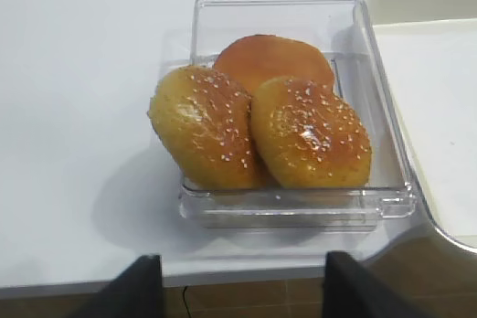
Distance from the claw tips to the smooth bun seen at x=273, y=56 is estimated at 27 cm.
